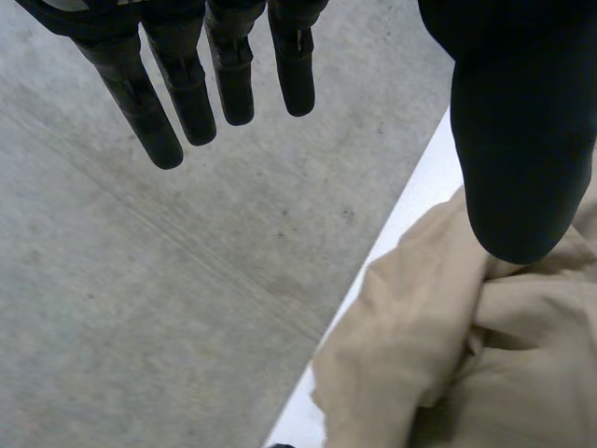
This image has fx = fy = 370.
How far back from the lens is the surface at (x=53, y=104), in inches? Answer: about 20.2 in
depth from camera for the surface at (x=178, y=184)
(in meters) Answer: about 0.556 m
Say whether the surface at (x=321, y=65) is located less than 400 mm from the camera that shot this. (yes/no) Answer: no
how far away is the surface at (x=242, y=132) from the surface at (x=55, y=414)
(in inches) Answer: about 18.6 in
